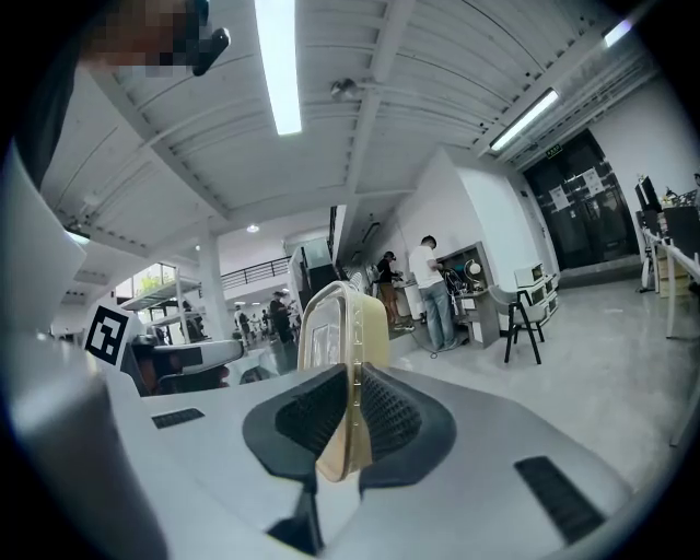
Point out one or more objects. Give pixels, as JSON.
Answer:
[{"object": "container", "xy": [345, 328]}]

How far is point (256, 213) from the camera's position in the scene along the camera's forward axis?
89.95 inches

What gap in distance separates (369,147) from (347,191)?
83.1 cm

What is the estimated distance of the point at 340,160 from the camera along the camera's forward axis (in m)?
1.986

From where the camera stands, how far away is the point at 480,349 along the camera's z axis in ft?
5.676

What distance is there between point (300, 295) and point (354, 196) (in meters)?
2.663

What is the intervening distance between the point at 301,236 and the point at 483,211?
648.7 cm

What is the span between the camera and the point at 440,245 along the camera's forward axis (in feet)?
8.647

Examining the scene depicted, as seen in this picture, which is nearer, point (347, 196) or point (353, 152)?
point (353, 152)

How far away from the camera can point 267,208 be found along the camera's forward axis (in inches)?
91.29

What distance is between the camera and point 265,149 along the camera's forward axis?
145.1cm

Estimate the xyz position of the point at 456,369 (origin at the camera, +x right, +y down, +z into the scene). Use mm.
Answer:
(1142, 966, 1563)

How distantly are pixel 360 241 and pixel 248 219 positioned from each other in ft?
12.426

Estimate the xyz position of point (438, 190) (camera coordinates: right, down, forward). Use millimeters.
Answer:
(1345, -1483, 2306)

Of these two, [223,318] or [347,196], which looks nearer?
[223,318]

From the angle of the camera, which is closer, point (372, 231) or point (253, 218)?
point (253, 218)

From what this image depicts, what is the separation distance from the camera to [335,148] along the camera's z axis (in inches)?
68.98

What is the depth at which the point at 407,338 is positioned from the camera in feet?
8.260
